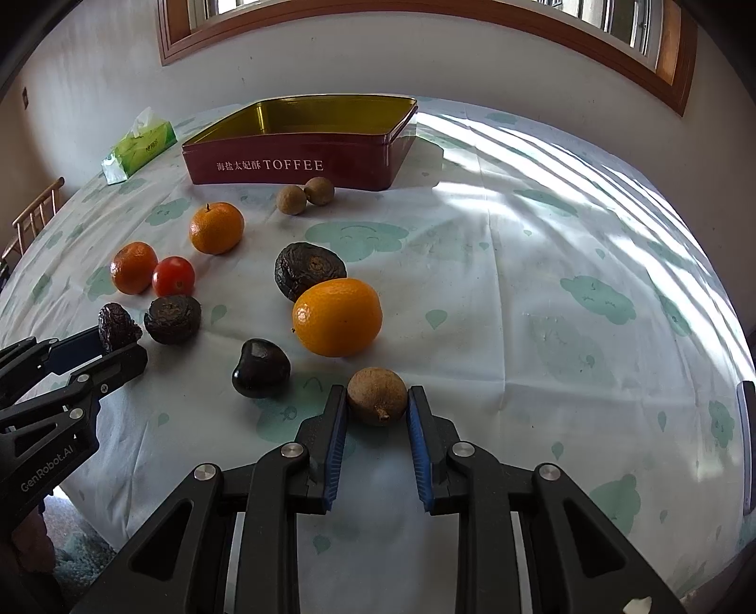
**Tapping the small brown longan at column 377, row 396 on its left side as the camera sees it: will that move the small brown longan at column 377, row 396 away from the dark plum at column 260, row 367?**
yes

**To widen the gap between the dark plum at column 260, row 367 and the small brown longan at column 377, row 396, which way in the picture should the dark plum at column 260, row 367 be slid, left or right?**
left

